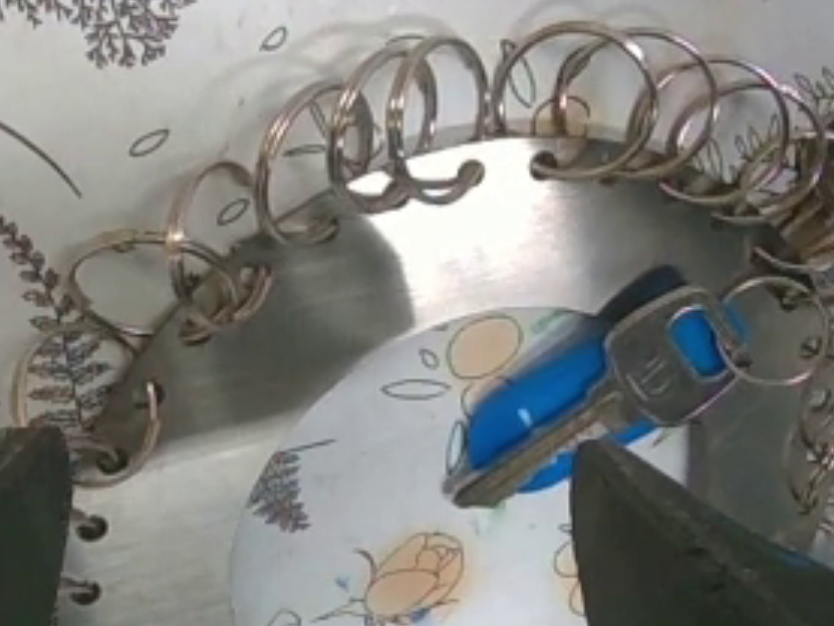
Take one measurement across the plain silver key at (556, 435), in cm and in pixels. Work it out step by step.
Real size ~ 5.2 cm
Edges: (458, 501), (726, 322)
Apparent size = sqrt((726 - 458)**2 + (501 - 322)**2) = 322 px
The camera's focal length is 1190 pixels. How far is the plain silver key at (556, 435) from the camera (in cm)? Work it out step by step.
Depth = focal length * real size / apparent size = 1190 * 5.2 / 322 = 19.2 cm
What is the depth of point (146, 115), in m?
0.155
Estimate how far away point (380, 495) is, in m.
0.194
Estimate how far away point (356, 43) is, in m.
0.160
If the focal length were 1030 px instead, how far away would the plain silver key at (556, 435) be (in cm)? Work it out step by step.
Depth = focal length * real size / apparent size = 1030 * 5.2 / 322 = 16.6 cm
